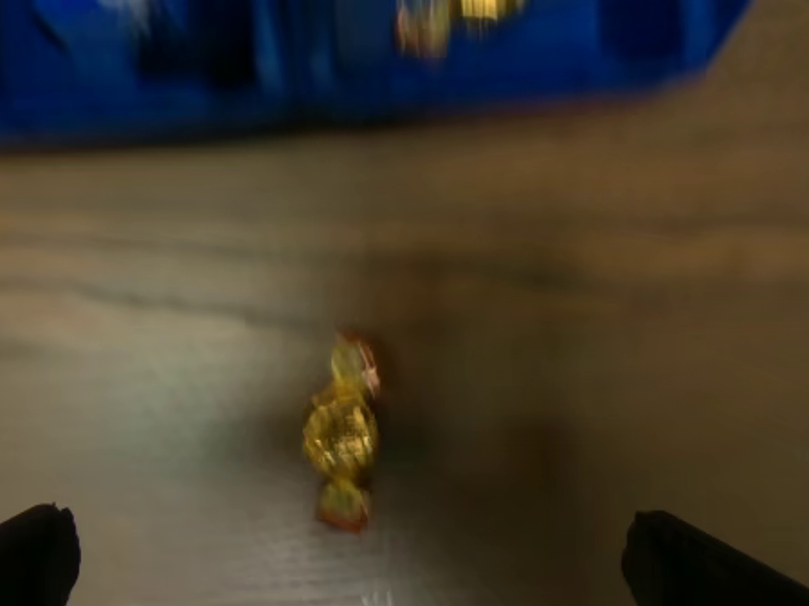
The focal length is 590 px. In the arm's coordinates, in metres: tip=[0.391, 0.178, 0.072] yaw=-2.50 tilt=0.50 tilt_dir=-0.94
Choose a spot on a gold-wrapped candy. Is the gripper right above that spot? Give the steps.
Gold-wrapped candy: at (343, 439)
Going straight down, the gripper lands at: (357, 443)
Error right in the picture ≈ -0.004 m
Error up in the picture ≈ 0.002 m
Picture right, in the arm's axes = (cos(yaw), sin(yaw)) = (cos(-2.50), sin(-2.50)) = (-0.801, -0.598)
Picture up, in the arm's axes = (-sin(yaw), cos(yaw)) = (0.598, -0.801)
Move = error right × picture right + error up × picture up = -0.004 × (-0.801, -0.598) + 0.002 × (0.598, -0.801) = (0.004, 0.001) m
Target = tip + move = (0.391, 0.178) + (0.004, 0.001) = (0.395, 0.179) m
Distance to move = √(0.004² + 0.001²) = 0.004 m
Lined up (within 0.02 m)? 0.004 < 0.02, so yes
